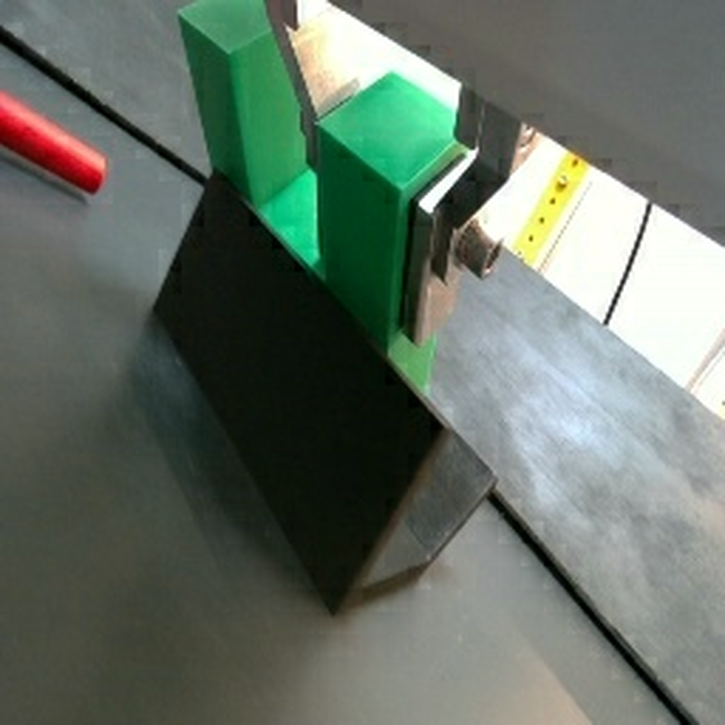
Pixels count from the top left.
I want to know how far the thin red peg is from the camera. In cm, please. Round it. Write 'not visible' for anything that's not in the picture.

approximately 18 cm

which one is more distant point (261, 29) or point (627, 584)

point (627, 584)

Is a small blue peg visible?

no

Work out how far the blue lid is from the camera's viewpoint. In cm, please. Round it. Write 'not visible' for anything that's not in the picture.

not visible

